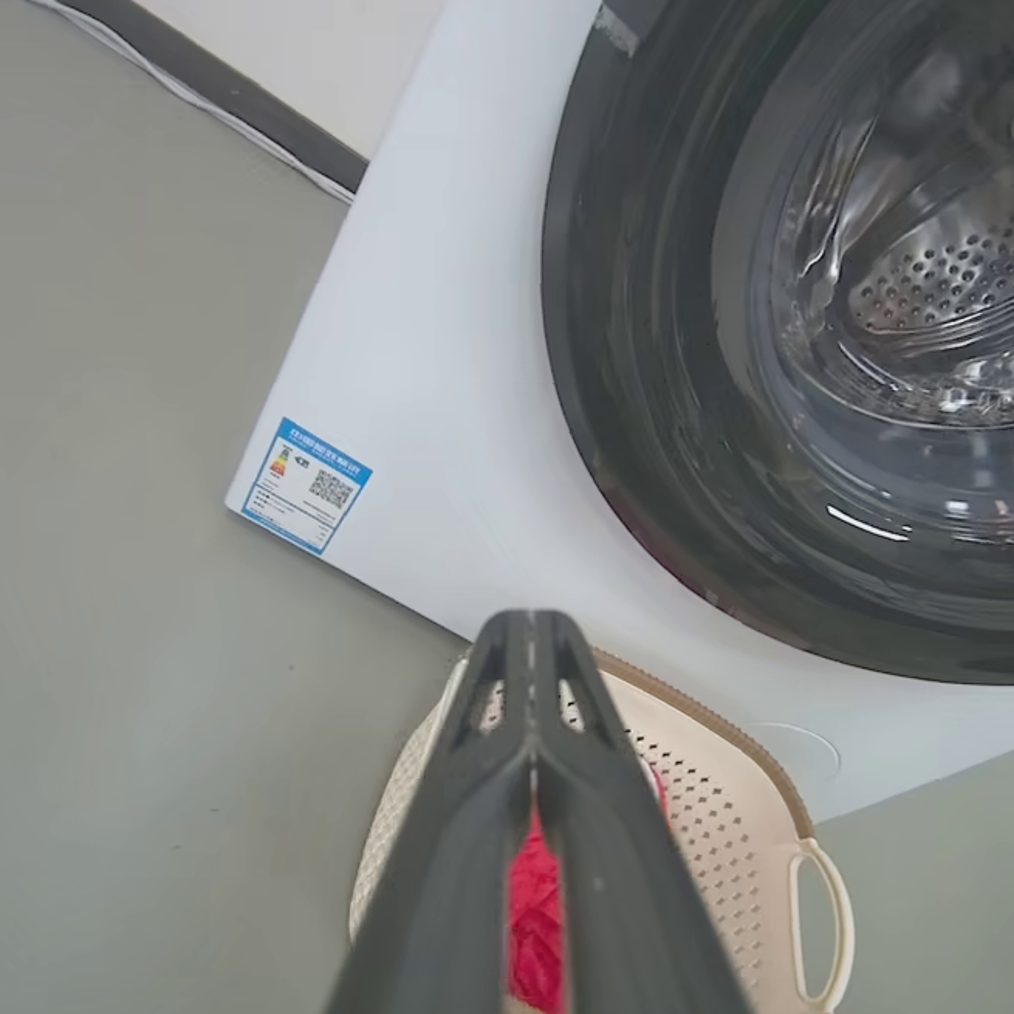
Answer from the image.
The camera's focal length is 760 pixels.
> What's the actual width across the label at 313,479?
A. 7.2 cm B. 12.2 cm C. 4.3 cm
A
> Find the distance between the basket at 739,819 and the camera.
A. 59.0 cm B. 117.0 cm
A
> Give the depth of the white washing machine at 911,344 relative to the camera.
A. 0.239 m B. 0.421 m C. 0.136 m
B
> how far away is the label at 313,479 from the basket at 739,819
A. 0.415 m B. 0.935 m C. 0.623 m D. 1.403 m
A
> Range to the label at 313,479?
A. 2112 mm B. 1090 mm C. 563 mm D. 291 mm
C
